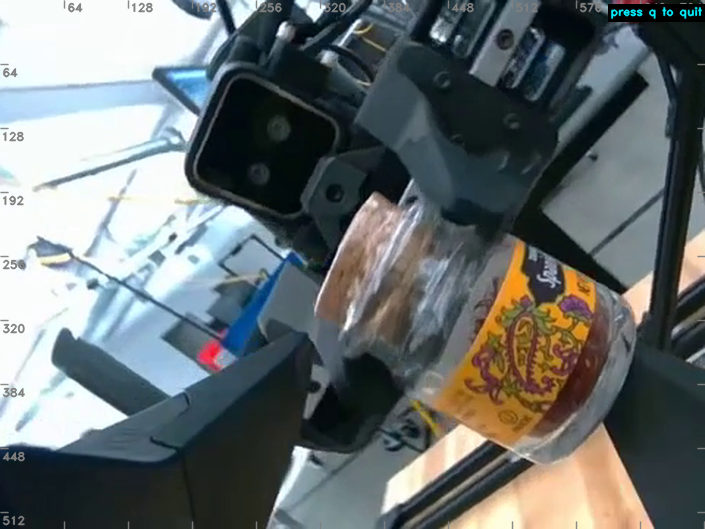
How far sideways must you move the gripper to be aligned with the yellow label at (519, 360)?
1.0 cm right.
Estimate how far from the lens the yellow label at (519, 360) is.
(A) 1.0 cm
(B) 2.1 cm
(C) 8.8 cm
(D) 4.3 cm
C
